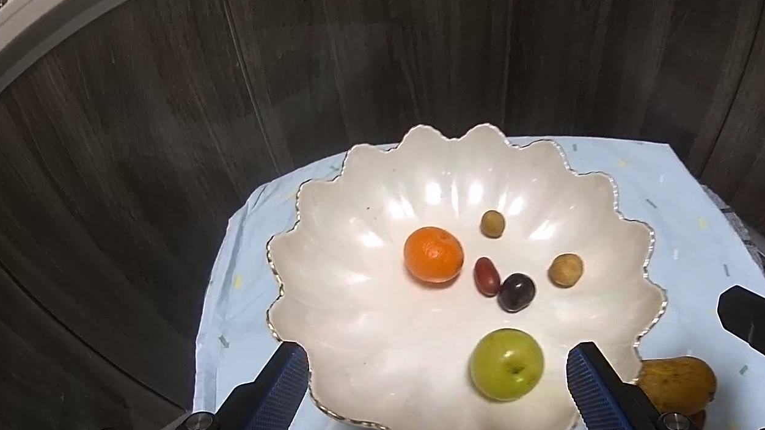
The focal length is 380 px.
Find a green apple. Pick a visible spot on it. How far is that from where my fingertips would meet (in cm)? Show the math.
Where the fingertips would meet: at (436, 343), depth ≈ 13.1 cm
Green apple: at (506, 363), depth ≈ 21.7 cm
Forward = object depth - fingertip depth = 21.7 - 13.1 = 8.6 cm
Right of the fingertips ≈ 4.3 cm
Down from the fingertips ≈ 3.7 cm
Total distance = √(forward² + right² + down²) = √(8.6² + 4.3² + 3.7²) = 10.3 cm
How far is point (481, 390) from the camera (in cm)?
22.7
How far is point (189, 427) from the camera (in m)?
0.065
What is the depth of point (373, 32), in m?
0.416
